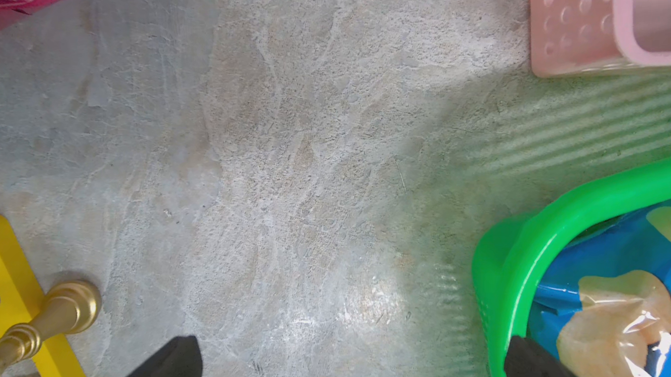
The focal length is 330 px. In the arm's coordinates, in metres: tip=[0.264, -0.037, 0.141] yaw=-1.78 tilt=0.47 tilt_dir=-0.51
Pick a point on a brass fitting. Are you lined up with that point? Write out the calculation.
Brass fitting: at (37, 331)
Going straight down, the gripper lands at: (327, 232)
Error right in the picture ≈ -0.150 m
Error up in the picture ≈ -0.033 m
Picture right, in the arm's axes = (cos(yaw), sin(yaw)) = (cos(-1.78), sin(-1.78)) = (-0.208, -0.978)
Picture up, in the arm's axes = (-sin(yaw), cos(yaw)) = (0.978, -0.208)
Move = error right × picture right + error up × picture up = -0.150 × (-0.208, -0.978) + (-0.033) × (0.978, -0.208) = (-0.001, 0.154) m
Target = tip + move = (0.264, -0.037) + (-0.001, 0.154) = (0.263, 0.117) m
Distance to move = √((-0.001)² + 0.154²) = 0.154 m
Lined up (within 0.02 m)? 0.154 ≥ 0.02, so no
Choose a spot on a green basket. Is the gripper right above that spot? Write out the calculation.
Green basket: at (611, 188)
Going straight down, the gripper lands at: (327, 232)
Error right in the picture ≈ 0.117 m
Error up in the picture ≈ 0.036 m
Picture right, in the arm's axes = (cos(yaw), sin(yaw)) = (cos(-1.78), sin(-1.78)) = (-0.208, -0.978)
Picture up, in the arm's axes = (-sin(yaw), cos(yaw)) = (0.978, -0.208)
Move = error right × picture right + error up × picture up = 0.117 × (-0.208, -0.978) + 0.036 × (0.978, -0.208) = (0.011, -0.122) m
Target = tip + move = (0.264, -0.037) + (0.011, -0.122) = (0.275, -0.159) m
Distance to move = √(0.011² + (-0.122)²) = 0.122 m
Lined up (within 0.02 m)? 0.122 ≥ 0.02, so no
